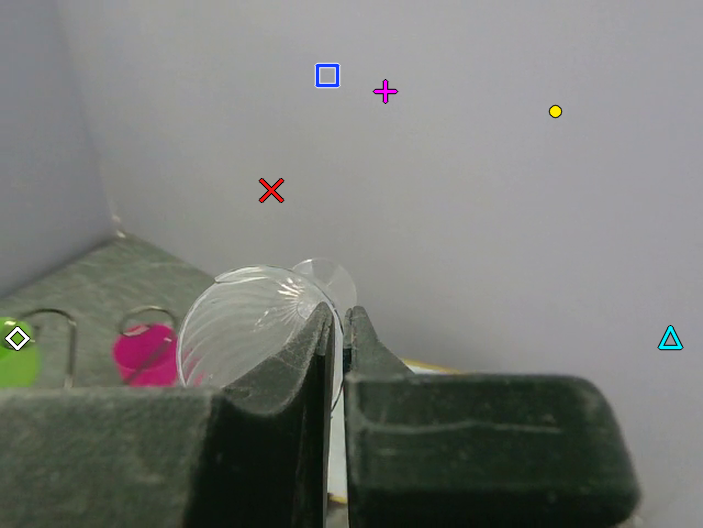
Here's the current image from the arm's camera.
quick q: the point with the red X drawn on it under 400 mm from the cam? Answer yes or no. no
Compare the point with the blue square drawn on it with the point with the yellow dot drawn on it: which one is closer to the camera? point with the yellow dot drawn on it
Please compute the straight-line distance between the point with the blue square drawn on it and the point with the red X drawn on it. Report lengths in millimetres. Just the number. 229
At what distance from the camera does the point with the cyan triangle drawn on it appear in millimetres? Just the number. 519
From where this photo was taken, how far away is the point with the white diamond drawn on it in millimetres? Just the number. 571
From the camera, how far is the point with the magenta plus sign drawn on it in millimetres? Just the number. 550
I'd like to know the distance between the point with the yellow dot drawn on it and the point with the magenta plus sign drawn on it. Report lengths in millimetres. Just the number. 206
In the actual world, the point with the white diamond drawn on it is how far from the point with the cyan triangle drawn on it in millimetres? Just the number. 838
